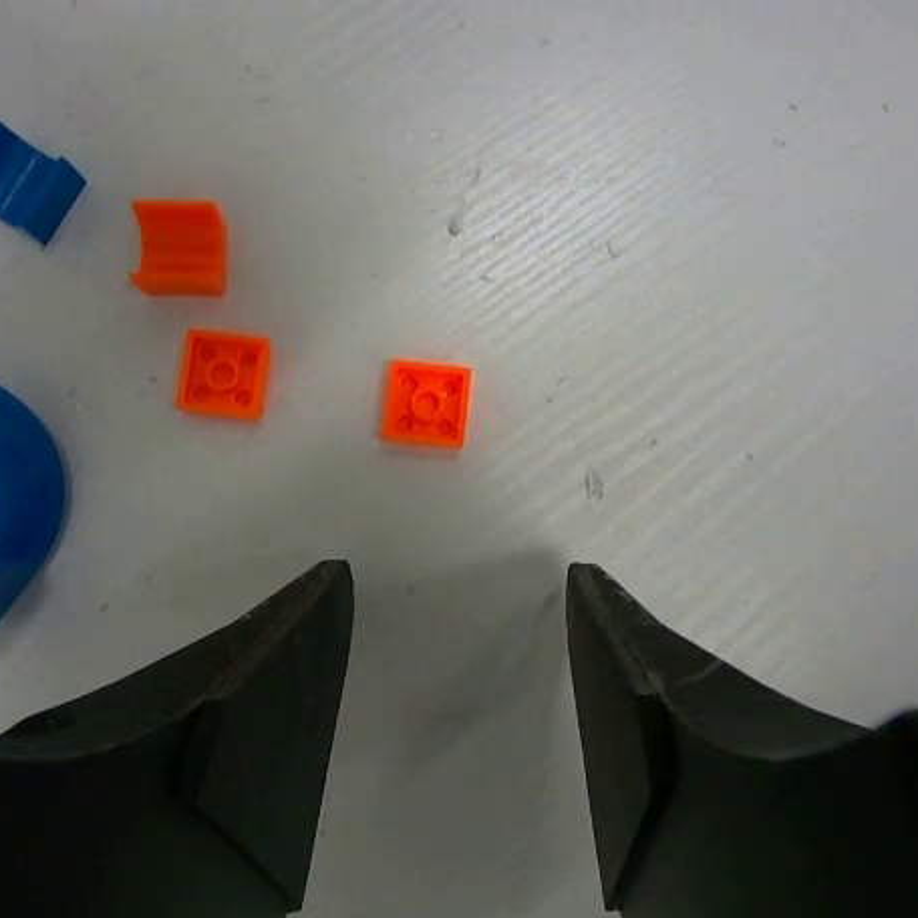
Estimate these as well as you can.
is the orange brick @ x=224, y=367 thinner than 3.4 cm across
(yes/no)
Yes.
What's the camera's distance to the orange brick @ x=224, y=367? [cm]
15.4 cm.
